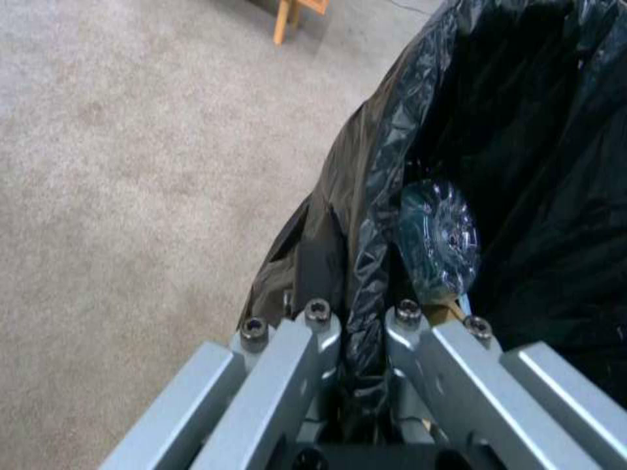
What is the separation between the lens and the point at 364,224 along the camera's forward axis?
0.10m

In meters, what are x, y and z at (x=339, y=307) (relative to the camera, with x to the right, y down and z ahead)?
(0.009, 0.018, 0.101)

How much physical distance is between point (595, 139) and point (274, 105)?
0.86 meters

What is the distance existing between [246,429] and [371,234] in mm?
55

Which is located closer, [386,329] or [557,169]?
[386,329]

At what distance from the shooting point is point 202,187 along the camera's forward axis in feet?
2.31

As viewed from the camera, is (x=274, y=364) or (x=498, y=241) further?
(x=498, y=241)

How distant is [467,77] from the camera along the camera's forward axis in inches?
5.84

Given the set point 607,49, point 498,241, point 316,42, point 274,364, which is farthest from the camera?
point 316,42

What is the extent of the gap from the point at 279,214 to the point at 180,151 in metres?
0.26

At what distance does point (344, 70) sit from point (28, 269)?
1032 millimetres

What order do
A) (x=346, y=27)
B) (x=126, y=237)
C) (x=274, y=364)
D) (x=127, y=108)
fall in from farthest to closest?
(x=346, y=27) → (x=127, y=108) → (x=126, y=237) → (x=274, y=364)

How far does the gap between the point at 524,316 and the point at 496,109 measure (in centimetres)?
11.3

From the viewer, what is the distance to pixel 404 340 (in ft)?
0.30

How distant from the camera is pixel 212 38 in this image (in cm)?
102.2

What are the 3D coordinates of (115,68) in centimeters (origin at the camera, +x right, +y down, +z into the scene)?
(-50.3, -31.3, 80.6)

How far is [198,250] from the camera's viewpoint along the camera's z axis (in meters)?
0.62

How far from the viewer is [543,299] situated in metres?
0.21

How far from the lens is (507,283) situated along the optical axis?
217mm

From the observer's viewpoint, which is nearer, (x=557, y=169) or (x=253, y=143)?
(x=557, y=169)

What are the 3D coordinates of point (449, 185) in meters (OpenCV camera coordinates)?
(0.081, -0.021, 0.190)

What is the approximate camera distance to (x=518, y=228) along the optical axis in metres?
0.20

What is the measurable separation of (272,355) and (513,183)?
0.588 ft
